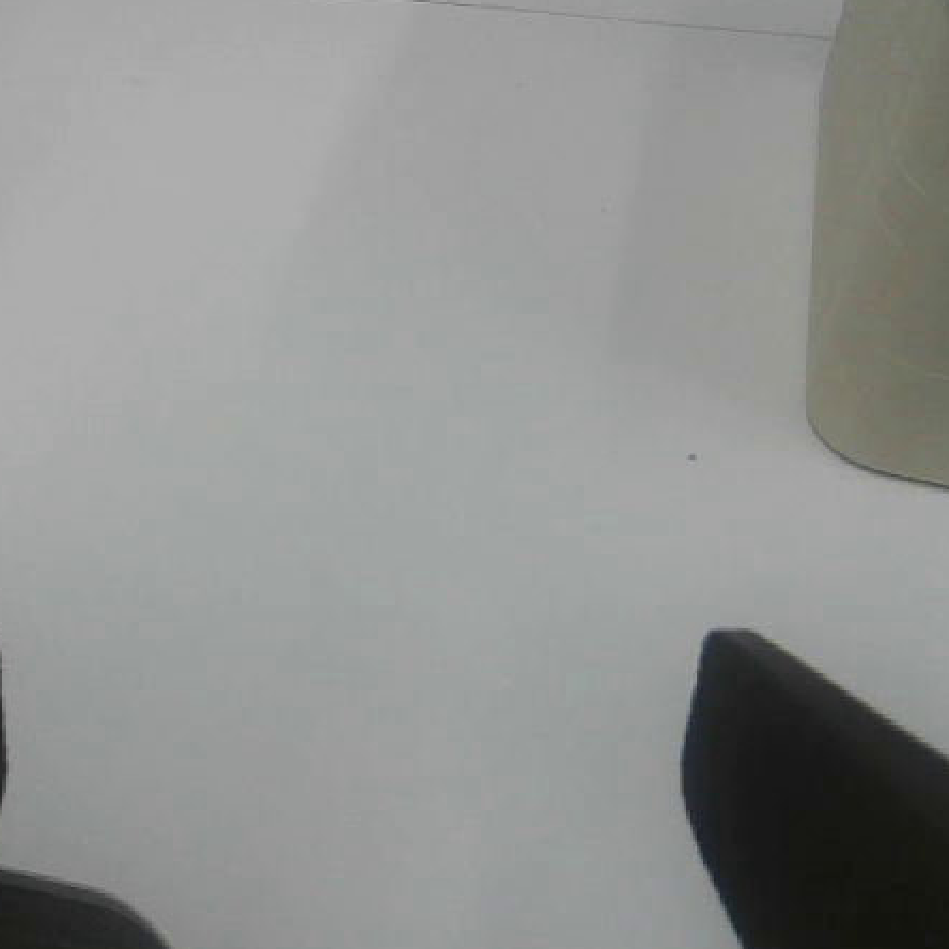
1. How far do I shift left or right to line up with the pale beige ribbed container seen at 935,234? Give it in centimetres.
20.2 centimetres to the right
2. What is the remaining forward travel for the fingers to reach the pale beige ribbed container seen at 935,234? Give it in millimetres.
254 millimetres
